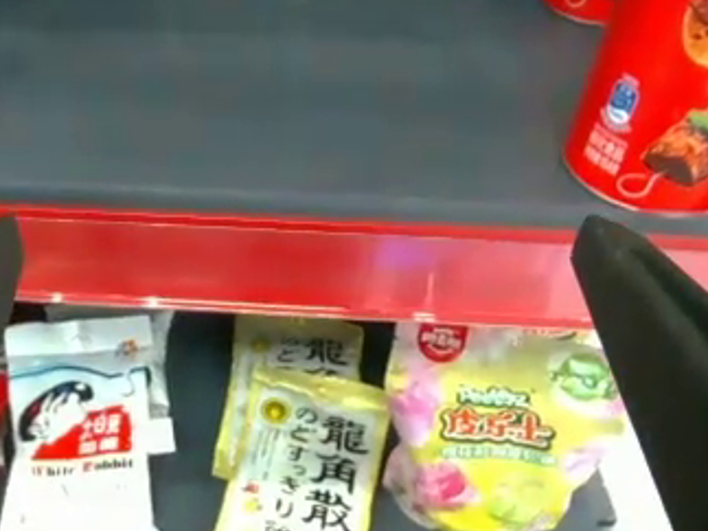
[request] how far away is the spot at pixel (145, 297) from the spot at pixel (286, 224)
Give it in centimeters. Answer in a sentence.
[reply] The distance separating the spot at pixel (286, 224) and the spot at pixel (145, 297) is roughly 6.7 cm.
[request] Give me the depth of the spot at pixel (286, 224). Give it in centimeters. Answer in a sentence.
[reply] The spot at pixel (286, 224) appears at a camera distance of 27.3 cm.
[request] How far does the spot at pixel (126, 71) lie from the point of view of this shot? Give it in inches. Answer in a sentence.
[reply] Measured from the camera, the spot at pixel (126, 71) is 13.5 in away.
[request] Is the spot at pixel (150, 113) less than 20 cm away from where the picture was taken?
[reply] no
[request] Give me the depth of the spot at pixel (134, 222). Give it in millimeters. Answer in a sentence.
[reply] Looking through the camera, the spot at pixel (134, 222) is about 271 mm away.
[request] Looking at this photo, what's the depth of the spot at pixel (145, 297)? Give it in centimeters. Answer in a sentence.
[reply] Seen from the camera, the spot at pixel (145, 297) lies at a depth of 28.6 cm.
